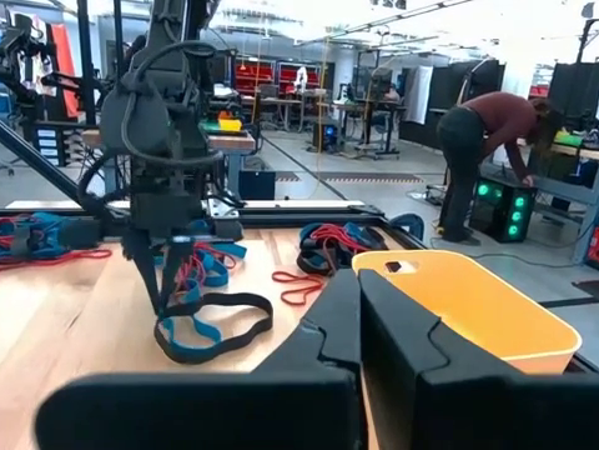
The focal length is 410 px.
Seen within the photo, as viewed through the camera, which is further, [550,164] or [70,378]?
[550,164]

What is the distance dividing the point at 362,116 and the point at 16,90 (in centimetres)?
422.3

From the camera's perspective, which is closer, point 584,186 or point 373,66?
point 584,186

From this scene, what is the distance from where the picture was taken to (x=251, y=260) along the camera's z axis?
0.620 m

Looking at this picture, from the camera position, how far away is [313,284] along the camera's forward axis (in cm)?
55.7

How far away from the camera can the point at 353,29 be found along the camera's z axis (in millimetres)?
4921

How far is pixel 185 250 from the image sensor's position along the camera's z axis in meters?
0.433

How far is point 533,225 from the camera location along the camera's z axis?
377.7 centimetres

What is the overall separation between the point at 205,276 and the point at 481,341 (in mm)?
337

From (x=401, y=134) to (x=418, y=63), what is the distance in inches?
37.95

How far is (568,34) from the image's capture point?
4268 mm

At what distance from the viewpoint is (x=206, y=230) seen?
464mm

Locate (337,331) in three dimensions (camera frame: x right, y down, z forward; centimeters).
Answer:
(0.7, 1.9, 7.1)

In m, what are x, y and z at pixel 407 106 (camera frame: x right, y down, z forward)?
(1.472, -1.607, 5.476)

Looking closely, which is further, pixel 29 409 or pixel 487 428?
pixel 29 409

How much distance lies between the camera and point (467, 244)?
3.216 m

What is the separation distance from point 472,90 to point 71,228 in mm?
3832

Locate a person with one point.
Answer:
(494, 138)
